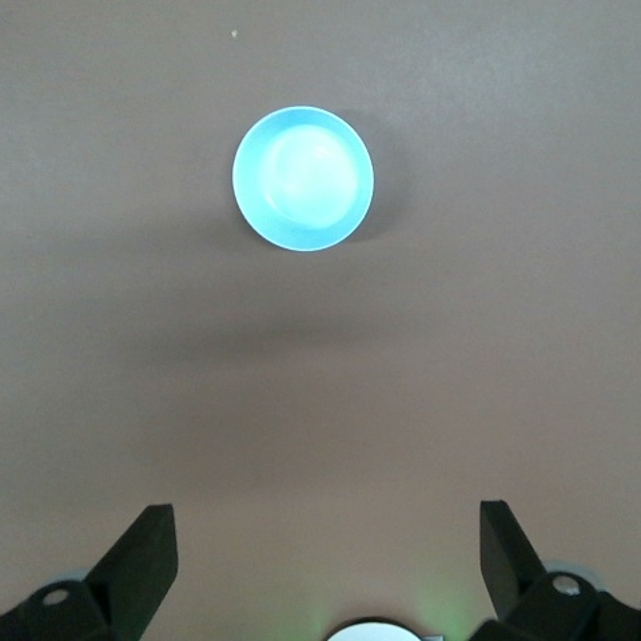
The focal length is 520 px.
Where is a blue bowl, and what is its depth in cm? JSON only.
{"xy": [301, 174], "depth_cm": 47.2}
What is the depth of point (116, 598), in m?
0.115
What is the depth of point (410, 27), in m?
0.438
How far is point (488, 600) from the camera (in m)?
0.641
